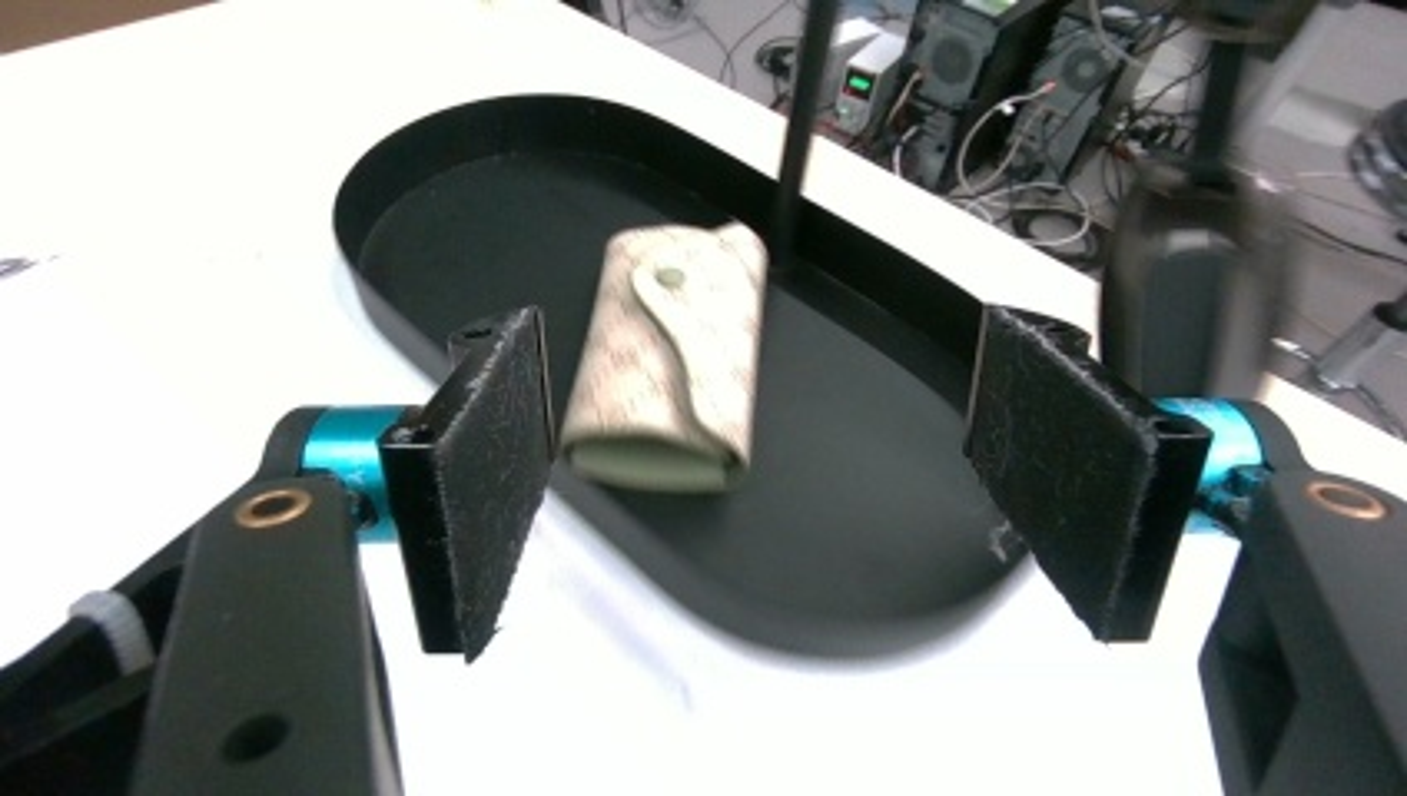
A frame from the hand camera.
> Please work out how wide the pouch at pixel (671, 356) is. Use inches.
About 2.3 in.
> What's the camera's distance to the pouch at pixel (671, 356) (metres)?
Somewhere near 0.230 m.
